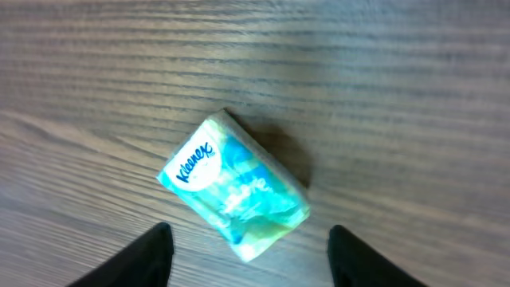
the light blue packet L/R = left
